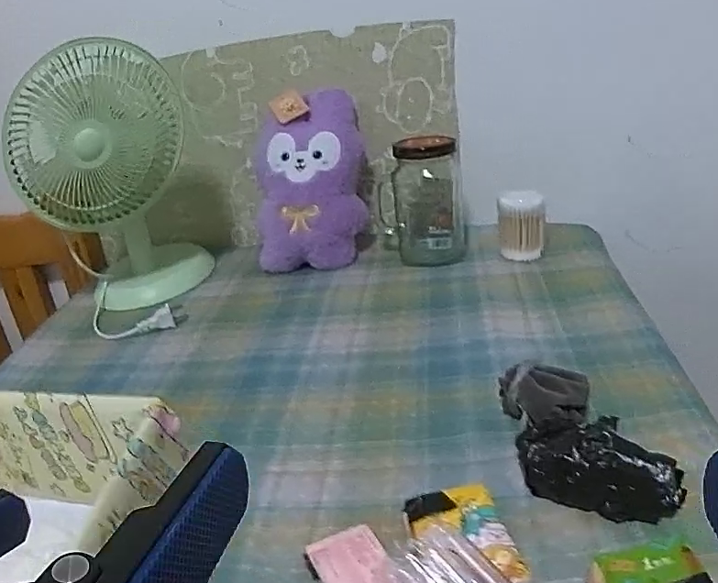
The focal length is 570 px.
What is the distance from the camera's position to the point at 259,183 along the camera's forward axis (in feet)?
2.26

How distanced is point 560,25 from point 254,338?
0.52 metres

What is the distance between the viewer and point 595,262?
23.62 inches

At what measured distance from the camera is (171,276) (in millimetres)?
692

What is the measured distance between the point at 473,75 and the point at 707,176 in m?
0.36

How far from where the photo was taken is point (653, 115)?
2.121 ft

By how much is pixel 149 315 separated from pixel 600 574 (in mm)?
550

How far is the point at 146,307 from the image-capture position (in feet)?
2.15

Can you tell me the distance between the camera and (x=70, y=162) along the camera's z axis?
54.4 centimetres

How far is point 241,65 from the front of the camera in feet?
2.28

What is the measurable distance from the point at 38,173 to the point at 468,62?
20.75 inches

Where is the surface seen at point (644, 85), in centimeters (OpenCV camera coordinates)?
(36.0, -27.2, 63.1)

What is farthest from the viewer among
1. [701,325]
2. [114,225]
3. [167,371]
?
[701,325]

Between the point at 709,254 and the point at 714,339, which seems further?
the point at 714,339

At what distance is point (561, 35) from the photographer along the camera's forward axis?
2.044ft

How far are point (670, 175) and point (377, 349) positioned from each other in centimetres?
48.9

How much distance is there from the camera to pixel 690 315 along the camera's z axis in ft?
2.49

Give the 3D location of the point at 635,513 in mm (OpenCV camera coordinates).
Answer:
(153, 129, 276)

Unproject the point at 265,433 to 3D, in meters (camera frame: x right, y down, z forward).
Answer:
(-0.073, 0.106, 0.417)

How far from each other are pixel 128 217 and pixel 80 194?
0.07 meters

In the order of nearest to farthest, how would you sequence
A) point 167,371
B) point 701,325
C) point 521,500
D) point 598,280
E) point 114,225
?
point 521,500
point 167,371
point 598,280
point 114,225
point 701,325

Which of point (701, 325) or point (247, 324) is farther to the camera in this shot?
point (701, 325)

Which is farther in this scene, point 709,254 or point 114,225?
point 709,254
